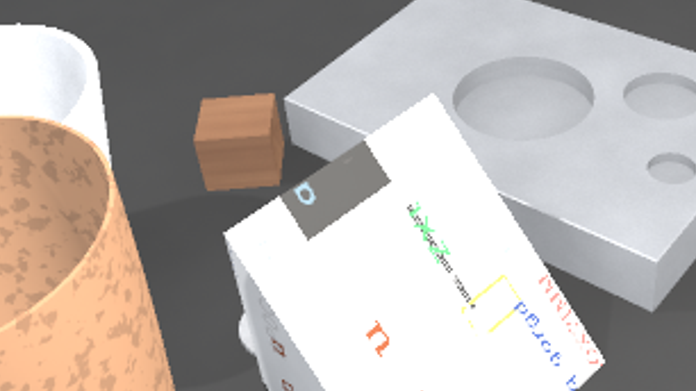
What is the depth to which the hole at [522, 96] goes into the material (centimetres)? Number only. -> 0.9
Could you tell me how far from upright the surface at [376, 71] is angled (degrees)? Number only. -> 90
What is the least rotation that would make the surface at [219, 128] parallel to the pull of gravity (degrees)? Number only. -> 88
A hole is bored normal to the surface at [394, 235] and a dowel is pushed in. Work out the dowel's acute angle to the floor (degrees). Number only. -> 43
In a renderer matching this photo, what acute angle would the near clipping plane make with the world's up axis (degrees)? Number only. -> 41
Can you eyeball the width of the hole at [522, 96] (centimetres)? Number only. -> 4.8
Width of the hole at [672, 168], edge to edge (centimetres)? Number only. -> 1.5
